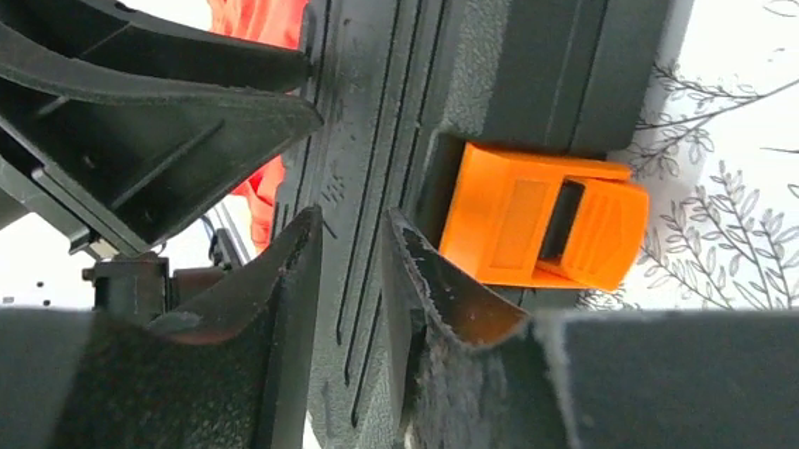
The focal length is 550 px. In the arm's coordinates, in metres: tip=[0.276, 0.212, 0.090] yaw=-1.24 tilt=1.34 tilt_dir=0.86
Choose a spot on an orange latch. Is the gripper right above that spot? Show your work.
Orange latch: pixel (537, 220)
Going straight down, the gripper lands at: (420, 217)
Gap right in the image ≈ 0.025 m
Gap up in the image ≈ -0.001 m
Image right, in the arm's axes = (cos(yaw), sin(yaw)) = (cos(-1.24), sin(-1.24)) = (0.325, -0.946)
Image up, in the arm's axes = (-sin(yaw), cos(yaw)) = (0.946, 0.325)
Move = gap right · image right + gap up · image up = 0.025 · (0.325, -0.946) + (-0.001) · (0.946, 0.325) = (0.007, -0.024) m
Goal = tip + move = (0.276, 0.212) + (0.007, -0.024) = (0.283, 0.188) m
Distance to move = √(0.007² + (-0.024)²) = 0.025 m
Lined up (within 0.02 m)? 0.025 ≥ 0.02, so no
